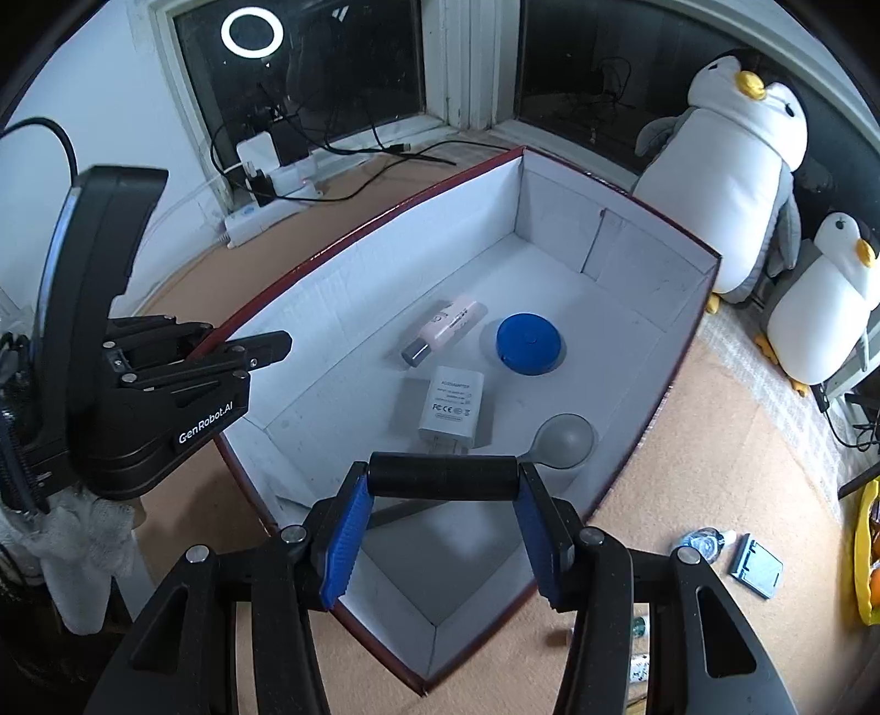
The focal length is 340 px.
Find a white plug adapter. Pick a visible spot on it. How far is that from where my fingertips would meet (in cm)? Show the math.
Where the fingertips would meet: at (444, 475), depth ≈ 12.9 cm
White plug adapter: at (453, 410), depth ≈ 21.0 cm
Ahead = object depth − fingertip depth = 21.0 − 12.9 = 8.1 cm
Right of the fingertips ≈ 0.6 cm
Down from the fingertips ≈ -1.8 cm
Total distance = √(ahead² + right² + down²) = √(8.1² + 0.6² + (-1.8)²) = 8.3 cm
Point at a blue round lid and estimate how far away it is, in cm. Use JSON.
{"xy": [527, 343], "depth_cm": 24.4}
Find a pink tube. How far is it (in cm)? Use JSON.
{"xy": [449, 325], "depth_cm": 24.9}
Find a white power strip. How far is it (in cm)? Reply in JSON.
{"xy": [270, 212], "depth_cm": 33.8}
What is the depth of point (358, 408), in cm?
23.7
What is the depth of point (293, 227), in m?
0.35
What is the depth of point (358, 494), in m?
0.10
